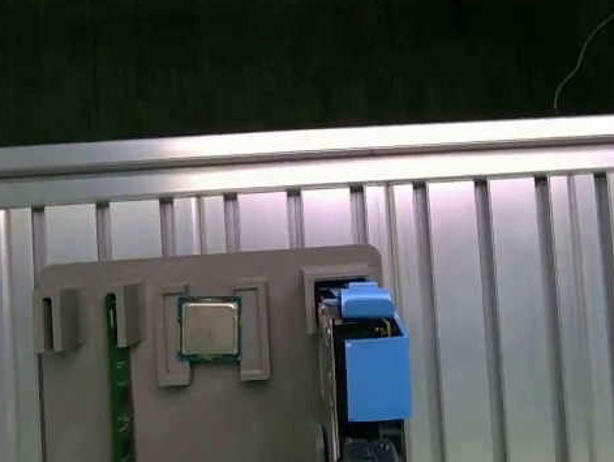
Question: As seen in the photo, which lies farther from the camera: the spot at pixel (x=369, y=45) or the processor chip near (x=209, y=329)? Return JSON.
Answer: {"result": "spot at pixel (x=369, y=45)"}

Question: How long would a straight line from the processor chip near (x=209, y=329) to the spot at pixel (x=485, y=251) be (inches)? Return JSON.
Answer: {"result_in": 7.0}

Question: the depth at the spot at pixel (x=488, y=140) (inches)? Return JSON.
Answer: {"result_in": 12.7}

